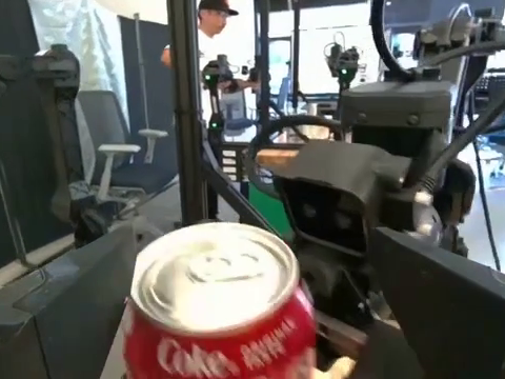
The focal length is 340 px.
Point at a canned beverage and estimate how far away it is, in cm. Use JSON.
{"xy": [223, 322], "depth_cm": 8.6}
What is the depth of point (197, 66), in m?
0.503
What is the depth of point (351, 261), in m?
0.173
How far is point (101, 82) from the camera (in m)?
2.717
